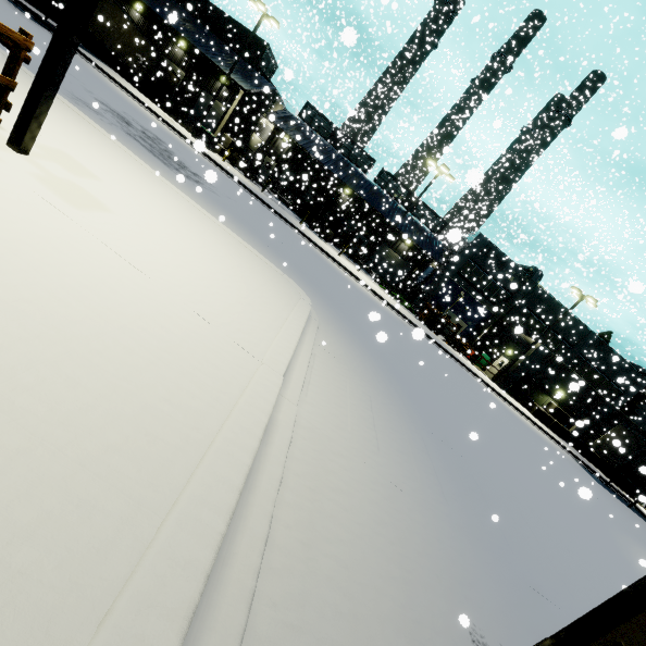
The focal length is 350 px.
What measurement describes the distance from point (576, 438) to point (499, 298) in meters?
14.7

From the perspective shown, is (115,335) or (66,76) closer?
(115,335)

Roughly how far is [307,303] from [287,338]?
114 inches

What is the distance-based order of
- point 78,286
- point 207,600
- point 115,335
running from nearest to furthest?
point 207,600
point 115,335
point 78,286

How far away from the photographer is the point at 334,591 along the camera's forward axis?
107 inches

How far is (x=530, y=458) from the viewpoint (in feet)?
45.6

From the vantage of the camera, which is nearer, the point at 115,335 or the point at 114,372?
the point at 114,372

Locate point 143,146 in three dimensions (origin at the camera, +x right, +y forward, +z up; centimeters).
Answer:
(-629, 1207, 615)

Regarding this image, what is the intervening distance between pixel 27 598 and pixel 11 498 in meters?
0.45

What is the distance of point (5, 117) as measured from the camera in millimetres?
5189

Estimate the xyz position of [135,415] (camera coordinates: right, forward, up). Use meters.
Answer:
(-1.33, 2.42, -0.66)

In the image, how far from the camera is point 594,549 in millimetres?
9202

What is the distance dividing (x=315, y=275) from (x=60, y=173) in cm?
1034

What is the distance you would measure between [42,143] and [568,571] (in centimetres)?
1178

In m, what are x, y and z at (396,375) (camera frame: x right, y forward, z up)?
(2.08, 9.93, -1.51)

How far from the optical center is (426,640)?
9.67ft

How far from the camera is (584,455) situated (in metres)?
31.1

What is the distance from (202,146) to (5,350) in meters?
3.01

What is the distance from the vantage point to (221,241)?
305 inches

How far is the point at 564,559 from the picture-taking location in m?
7.02

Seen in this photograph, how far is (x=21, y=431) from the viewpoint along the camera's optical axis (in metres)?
1.85

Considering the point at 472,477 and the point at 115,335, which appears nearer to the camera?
the point at 115,335

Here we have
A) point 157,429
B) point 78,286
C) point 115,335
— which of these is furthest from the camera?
point 78,286
